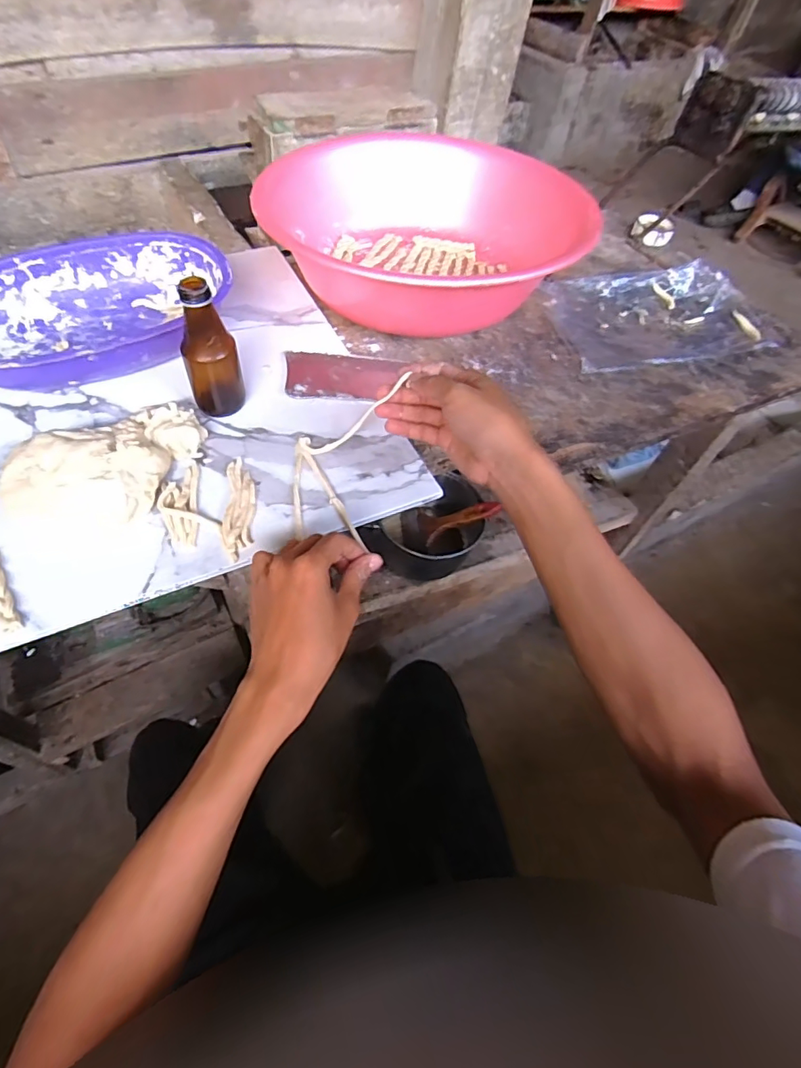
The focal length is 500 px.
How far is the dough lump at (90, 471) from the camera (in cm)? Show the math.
Opposite edges: (0, 497), (201, 450)
Real size ≈ 18.5 cm
Size in the image = sqrt((201 - 0)^2 + (497 - 450)^2) = 206 px
Depth = focal length * real size / size in the image = 500 * 18.5 / 206 = 44.9 cm
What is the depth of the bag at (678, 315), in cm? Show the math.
Opposite edges: (543, 293), (784, 340)
Real size ≈ 33.0 cm
Size in the image = sqrt((784 - 543)^2 + (340 - 293)^2) = 246 px
Depth = focal length * real size / size in the image = 500 * 33.0 / 246 = 67.1 cm
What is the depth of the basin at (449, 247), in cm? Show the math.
Opposite edges: (250, 201), (599, 241)
Real size ≈ 48.4 cm
Size in the image = sqrt((599 - 250)^2 + (241 - 201)^2) = 351 px
Depth = focal length * real size / size in the image = 500 * 48.4 / 351 = 68.9 cm
